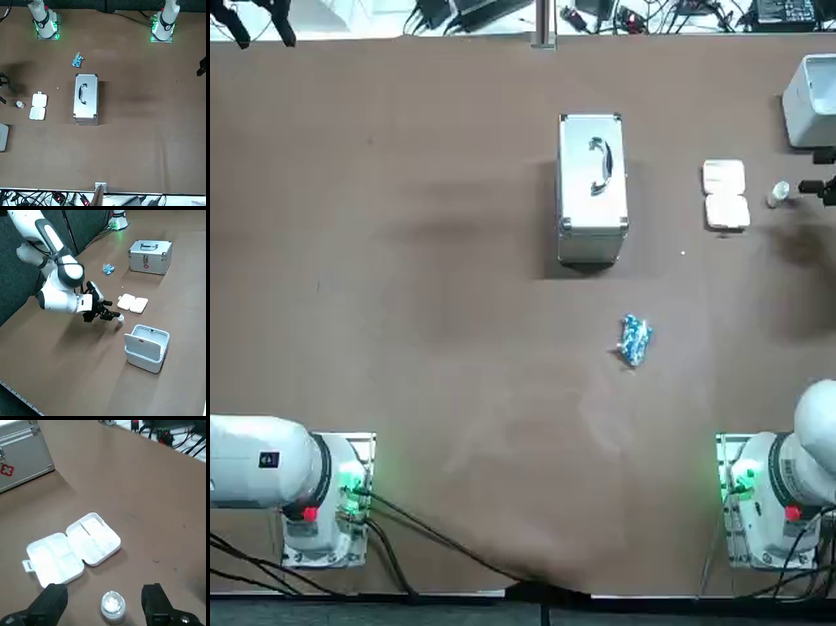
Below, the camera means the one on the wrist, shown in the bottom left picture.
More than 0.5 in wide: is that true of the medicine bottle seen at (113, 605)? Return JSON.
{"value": true}

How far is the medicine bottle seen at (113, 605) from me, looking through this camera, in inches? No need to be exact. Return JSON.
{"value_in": 9}

